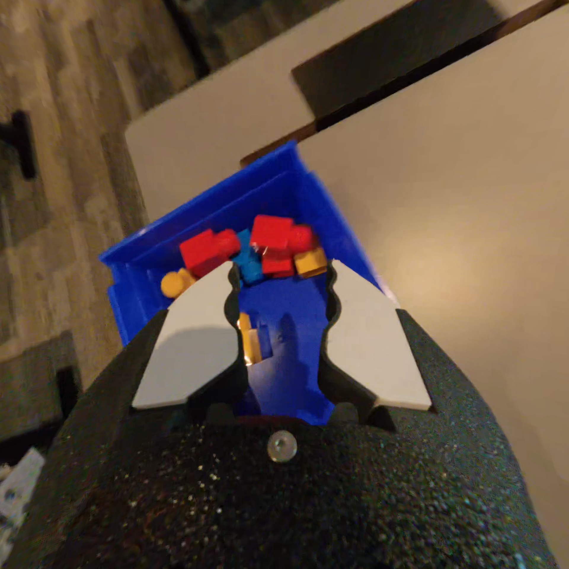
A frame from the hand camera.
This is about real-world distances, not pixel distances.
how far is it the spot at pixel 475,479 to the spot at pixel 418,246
260 mm
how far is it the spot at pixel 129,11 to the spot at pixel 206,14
627 mm
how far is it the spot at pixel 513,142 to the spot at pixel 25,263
2165 mm
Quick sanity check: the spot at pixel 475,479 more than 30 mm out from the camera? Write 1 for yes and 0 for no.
1
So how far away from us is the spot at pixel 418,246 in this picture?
268 mm
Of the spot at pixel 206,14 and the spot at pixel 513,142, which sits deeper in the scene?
The spot at pixel 206,14
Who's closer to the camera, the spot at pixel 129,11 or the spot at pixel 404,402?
The spot at pixel 404,402
